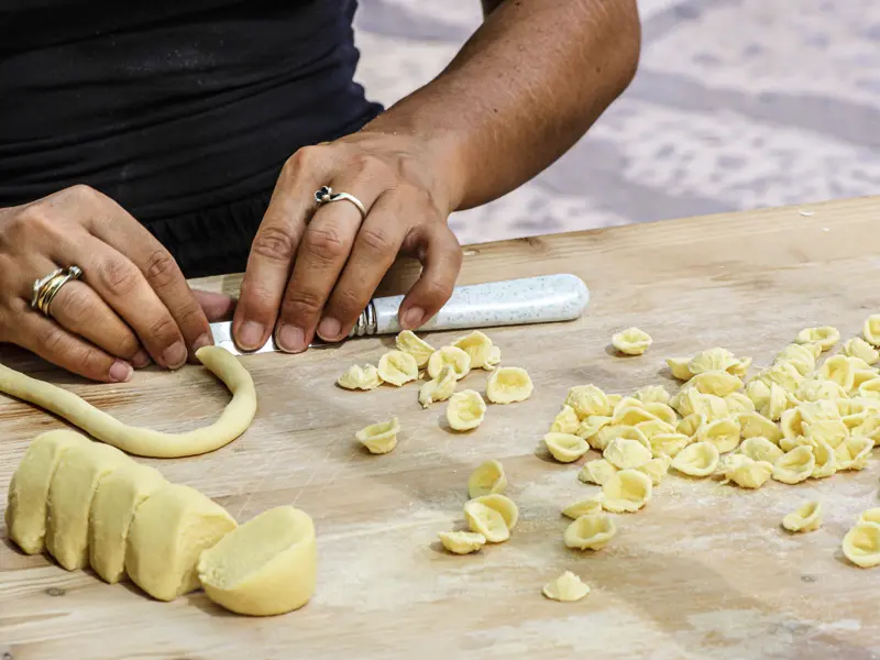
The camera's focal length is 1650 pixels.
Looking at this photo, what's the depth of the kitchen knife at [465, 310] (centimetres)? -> 89.4 centimetres
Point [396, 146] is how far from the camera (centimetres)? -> 93.8 centimetres
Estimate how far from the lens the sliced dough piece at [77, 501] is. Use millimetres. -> 718 millimetres
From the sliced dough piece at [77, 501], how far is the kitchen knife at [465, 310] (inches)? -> 10.3 inches
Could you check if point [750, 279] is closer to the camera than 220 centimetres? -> Yes
